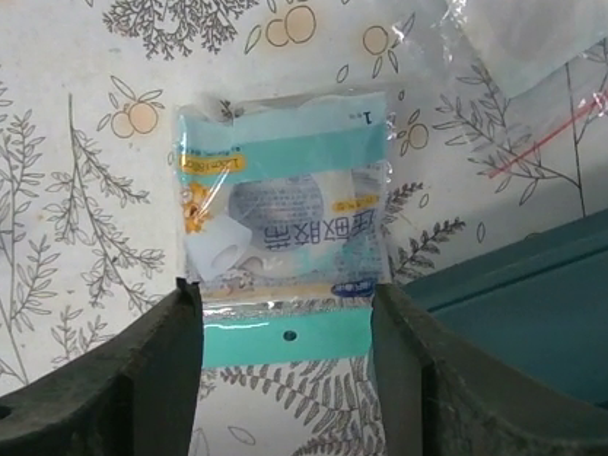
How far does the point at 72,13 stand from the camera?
0.198 m

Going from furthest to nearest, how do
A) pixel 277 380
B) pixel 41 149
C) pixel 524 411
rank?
pixel 277 380 → pixel 41 149 → pixel 524 411

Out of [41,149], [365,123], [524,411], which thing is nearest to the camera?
[524,411]

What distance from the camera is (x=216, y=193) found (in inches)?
7.63

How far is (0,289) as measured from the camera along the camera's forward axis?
0.231m

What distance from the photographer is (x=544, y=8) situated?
188 millimetres

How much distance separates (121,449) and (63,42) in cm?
16.0

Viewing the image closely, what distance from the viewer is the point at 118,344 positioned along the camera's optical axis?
105 millimetres

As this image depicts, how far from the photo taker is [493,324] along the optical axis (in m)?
0.225

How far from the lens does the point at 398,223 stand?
0.218 metres

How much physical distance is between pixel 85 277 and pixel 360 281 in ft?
0.328

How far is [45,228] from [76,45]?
0.215 feet

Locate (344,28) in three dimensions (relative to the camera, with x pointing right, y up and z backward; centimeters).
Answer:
(1.3, 6.2, -19.7)

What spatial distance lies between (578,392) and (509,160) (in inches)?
3.63

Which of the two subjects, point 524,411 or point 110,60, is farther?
point 110,60

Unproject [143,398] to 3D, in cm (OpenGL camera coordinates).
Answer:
(-2.3, -2.5, -9.1)

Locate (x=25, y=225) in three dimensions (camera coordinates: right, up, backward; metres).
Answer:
(-0.100, 0.001, -0.223)

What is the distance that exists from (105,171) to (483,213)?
13.0cm

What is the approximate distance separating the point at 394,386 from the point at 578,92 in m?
0.132

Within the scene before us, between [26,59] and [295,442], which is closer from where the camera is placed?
[26,59]

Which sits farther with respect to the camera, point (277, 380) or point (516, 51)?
point (277, 380)

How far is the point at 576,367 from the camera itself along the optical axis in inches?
9.05

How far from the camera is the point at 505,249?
213 millimetres
